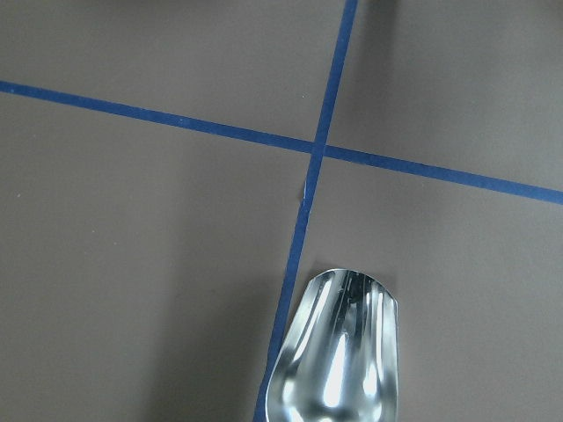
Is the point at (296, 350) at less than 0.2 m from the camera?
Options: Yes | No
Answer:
No
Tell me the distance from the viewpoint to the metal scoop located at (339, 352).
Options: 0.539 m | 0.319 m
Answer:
0.319 m
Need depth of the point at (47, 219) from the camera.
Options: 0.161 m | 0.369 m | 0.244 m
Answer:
0.369 m
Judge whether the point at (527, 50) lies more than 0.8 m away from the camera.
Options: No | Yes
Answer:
No
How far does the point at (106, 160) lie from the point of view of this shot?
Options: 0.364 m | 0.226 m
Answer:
0.364 m
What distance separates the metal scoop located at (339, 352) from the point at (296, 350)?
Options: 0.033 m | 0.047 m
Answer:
0.033 m
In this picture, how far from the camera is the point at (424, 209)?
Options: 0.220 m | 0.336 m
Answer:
0.336 m
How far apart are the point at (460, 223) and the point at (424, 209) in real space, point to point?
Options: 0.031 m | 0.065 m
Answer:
0.031 m
